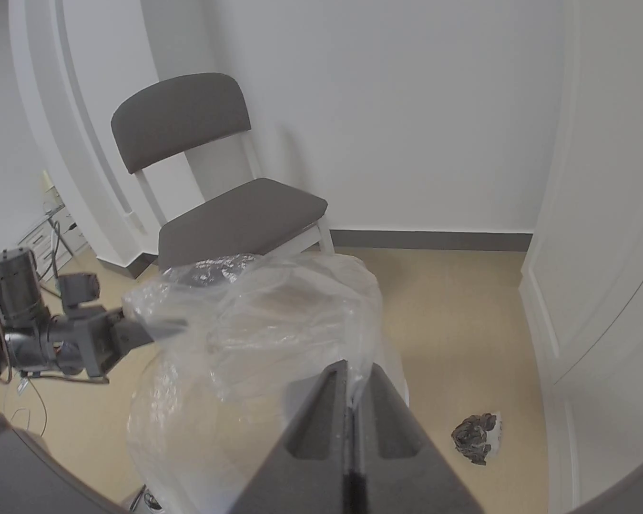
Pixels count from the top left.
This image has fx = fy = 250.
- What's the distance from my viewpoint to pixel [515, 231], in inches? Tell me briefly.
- 30.6 inches, roughly.
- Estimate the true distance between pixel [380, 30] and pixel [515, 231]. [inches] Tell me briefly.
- Looks like 33.8 inches.
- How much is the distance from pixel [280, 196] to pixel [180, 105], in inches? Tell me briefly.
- 15.3 inches or so.
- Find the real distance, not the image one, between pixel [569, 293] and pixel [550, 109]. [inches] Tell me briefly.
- Somewhere around 22.3 inches.
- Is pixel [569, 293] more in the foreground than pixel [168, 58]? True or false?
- true
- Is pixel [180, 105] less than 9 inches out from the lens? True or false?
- false
